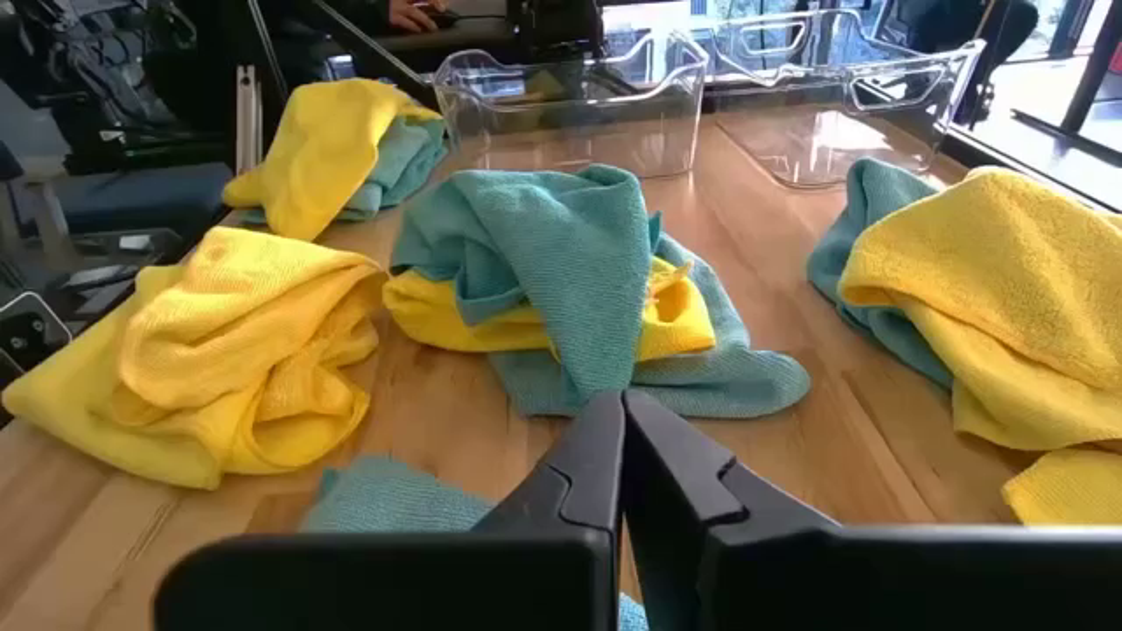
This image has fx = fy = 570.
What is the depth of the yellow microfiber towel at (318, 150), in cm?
55.4
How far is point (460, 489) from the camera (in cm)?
26.7
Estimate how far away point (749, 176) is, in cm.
55.1
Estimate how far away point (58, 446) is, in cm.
31.7
